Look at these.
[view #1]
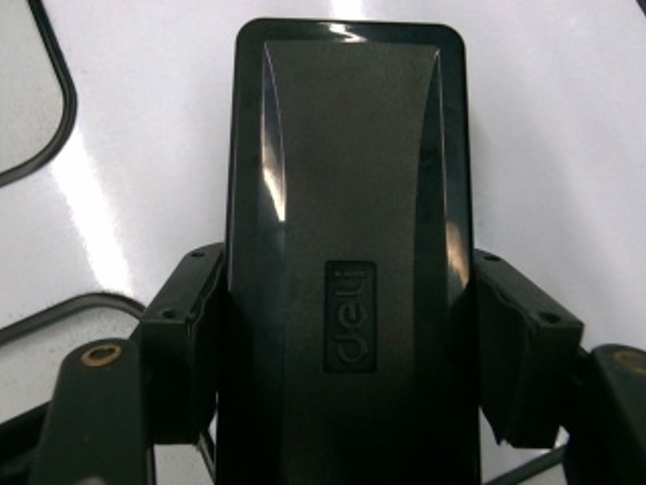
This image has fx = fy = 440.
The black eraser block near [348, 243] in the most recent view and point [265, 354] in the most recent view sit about 2.3 cm from each other.
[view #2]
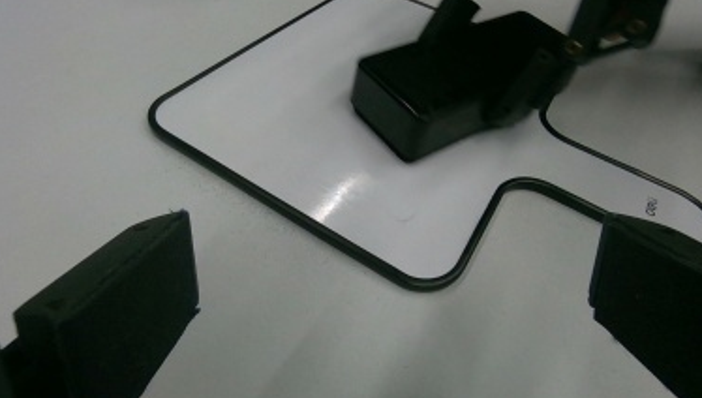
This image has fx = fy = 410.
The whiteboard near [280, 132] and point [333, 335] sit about 9.9 cm from each other.
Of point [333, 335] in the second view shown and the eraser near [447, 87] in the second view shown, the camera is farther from the eraser near [447, 87] in the second view shown.
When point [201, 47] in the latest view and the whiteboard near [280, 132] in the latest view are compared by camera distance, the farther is point [201, 47] in the latest view.
